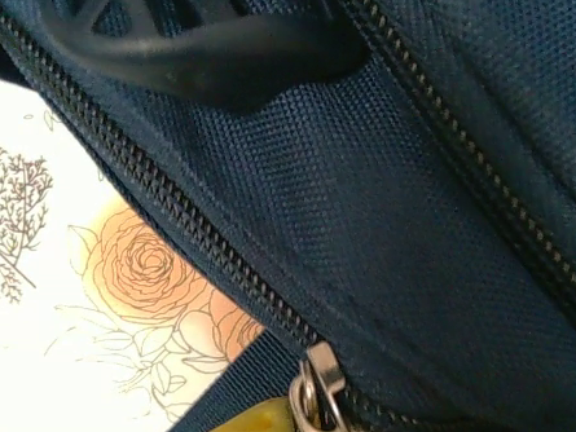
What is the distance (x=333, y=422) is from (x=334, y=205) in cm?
3.2

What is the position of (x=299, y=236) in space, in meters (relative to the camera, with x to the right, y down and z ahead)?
(0.002, 0.003, 0.066)

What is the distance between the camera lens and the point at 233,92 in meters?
0.064

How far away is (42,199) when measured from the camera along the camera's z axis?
0.161 meters

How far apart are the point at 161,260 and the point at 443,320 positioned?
4.45 inches

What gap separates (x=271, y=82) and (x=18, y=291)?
126 mm

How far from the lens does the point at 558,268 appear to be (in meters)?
0.061

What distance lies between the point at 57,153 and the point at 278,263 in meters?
0.124

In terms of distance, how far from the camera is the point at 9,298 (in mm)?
153

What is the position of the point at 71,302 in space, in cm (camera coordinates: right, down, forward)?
(-6.5, 2.6, 15.4)

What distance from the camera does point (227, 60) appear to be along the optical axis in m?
0.061

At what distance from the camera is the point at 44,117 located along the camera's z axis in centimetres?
16.7

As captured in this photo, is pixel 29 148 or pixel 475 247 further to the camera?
pixel 29 148

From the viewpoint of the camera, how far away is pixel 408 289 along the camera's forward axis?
63 millimetres

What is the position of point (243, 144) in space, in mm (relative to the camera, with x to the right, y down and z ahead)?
(-6, -9, 66)

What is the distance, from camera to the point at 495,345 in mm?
62

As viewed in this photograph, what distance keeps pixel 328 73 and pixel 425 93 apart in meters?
0.012

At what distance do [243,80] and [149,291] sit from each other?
0.108 meters

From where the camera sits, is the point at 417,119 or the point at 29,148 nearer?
the point at 417,119

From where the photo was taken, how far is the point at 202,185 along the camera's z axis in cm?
6.7

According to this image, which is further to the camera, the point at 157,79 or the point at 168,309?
the point at 168,309
